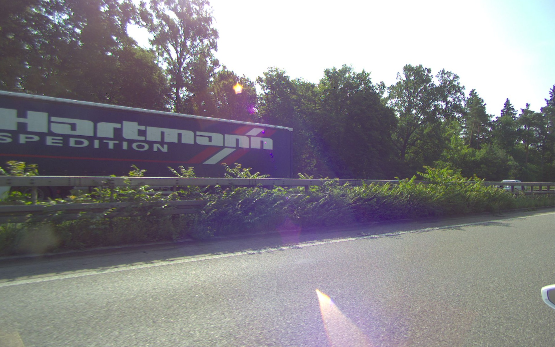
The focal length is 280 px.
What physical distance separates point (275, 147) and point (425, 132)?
139ft

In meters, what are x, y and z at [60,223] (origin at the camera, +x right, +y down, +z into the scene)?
(-4.38, 0.91, 5.68)

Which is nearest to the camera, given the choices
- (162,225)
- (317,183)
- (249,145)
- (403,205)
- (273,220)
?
(162,225)

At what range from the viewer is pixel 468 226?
336 inches

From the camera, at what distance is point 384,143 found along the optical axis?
46.0 metres

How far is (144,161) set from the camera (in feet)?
40.5

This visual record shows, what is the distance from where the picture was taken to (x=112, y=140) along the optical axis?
11.7 m

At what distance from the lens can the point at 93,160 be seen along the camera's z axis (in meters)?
11.3

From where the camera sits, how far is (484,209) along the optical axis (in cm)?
1240

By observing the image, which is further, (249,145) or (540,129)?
(540,129)

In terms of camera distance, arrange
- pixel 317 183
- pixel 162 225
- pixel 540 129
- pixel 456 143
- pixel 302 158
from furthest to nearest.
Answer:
pixel 540 129 → pixel 456 143 → pixel 302 158 → pixel 317 183 → pixel 162 225

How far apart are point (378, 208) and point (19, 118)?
1292cm

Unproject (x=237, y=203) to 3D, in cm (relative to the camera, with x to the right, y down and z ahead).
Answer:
(-105, 67, 709)

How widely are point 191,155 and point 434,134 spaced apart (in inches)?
1861

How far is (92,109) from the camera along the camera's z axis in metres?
11.3

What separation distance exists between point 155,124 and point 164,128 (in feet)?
1.32

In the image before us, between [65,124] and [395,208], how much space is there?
12.5 meters

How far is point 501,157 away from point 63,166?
80.4m

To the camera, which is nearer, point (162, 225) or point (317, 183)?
point (162, 225)

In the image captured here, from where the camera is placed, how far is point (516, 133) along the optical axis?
76626mm

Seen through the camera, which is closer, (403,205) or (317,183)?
(317,183)

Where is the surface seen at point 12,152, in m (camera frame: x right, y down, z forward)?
(-9.58, -0.79, 10.21)

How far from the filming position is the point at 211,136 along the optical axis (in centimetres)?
1383
